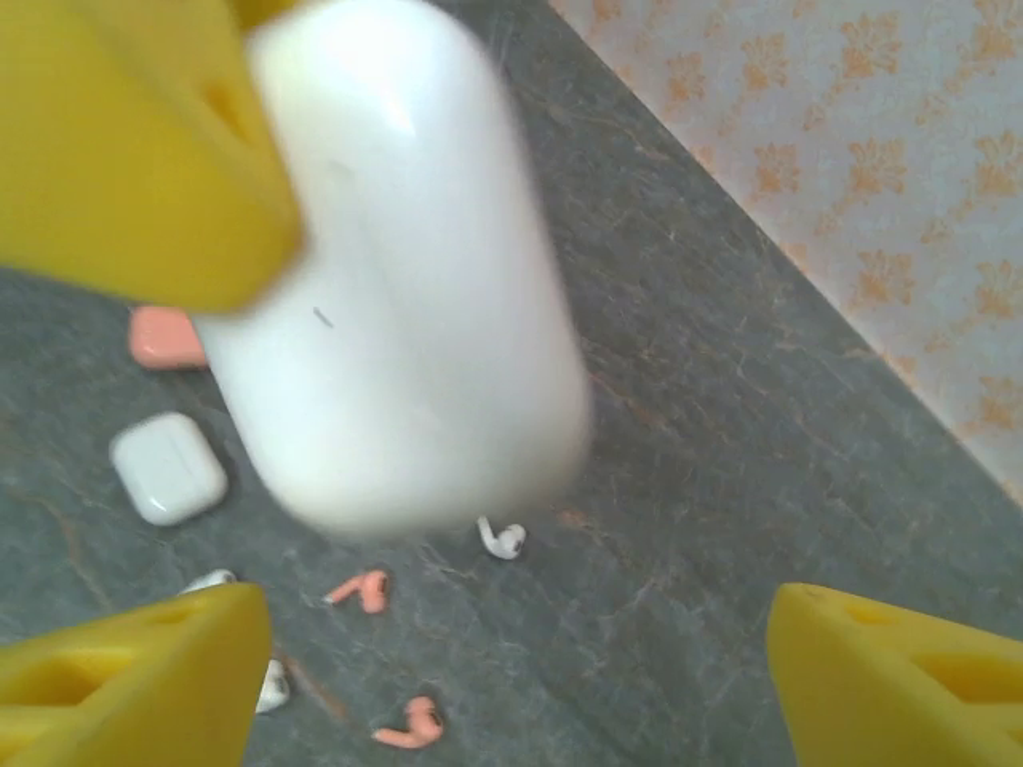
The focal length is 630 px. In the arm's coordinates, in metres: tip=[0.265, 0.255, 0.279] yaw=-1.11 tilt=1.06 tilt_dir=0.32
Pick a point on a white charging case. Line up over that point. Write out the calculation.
White charging case: pixel (403, 382)
Going straight down, the gripper lands at: (385, 736)
Error right in the picture ≈ -0.022 m (measured in the arm's xy plane; from this camera angle, the point appears right of the landing spot)
Error up in the picture ≈ 0.013 m
Picture right, in the arm's axes = (cos(yaw), sin(yaw)) = (cos(-1.11), sin(-1.11)) = (0.445, -0.896)
Picture up, in the arm's axes = (-sin(yaw), cos(yaw)) = (0.896, 0.445)
Move = error right × picture right + error up × picture up = -0.022 × (0.445, -0.896) + 0.013 × (0.896, 0.445) = (0.002, 0.025) m
Target = tip + move = (0.265, 0.255) + (0.002, 0.025) = (0.267, 0.280) m
Distance to move = √(0.002² + 0.025²) = 0.025 m
Lined up to begin with (within 0.02 m)? 0.025 ≥ 0.02, so no
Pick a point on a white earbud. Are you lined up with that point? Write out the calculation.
White earbud: pixel (505, 547)
Going straight down, the gripper lands at: (385, 736)
Error right in the picture ≈ 0.058 m
Error up in the picture ≈ 0.096 m
Picture right, in the arm's axes = (cos(yaw), sin(yaw)) = (cos(-1.11), sin(-1.11)) = (0.445, -0.896)
Picture up, in the arm's axes = (-sin(yaw), cos(yaw)) = (0.896, 0.445)
Move = error right × picture right + error up × picture up = 0.058 × (0.445, -0.896) + 0.096 × (0.896, 0.445) = (0.112, -0.009) m
Target = tip + move = (0.265, 0.255) + (0.112, -0.009) = (0.377, 0.246) m
Distance to move = √(0.112² + (-0.009)²) = 0.112 m
Lined up (within 0.02 m)? 0.112 ≥ 0.02, so no
